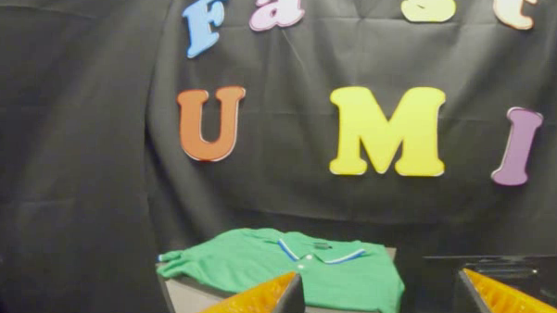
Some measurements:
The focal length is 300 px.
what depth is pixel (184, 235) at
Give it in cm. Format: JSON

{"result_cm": 119.1}

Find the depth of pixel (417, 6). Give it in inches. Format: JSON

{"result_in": 32.4}

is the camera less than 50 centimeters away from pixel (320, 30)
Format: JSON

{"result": false}

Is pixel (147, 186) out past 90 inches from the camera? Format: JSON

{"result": false}

